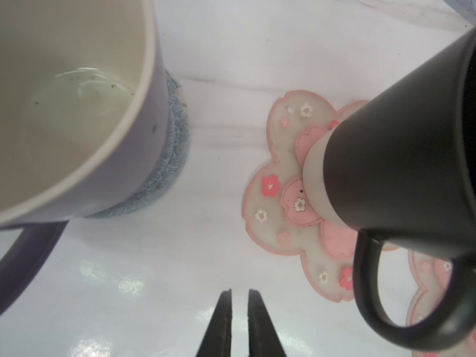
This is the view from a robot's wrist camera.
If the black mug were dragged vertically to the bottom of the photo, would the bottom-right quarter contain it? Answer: yes
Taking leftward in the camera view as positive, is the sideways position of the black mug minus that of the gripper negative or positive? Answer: negative
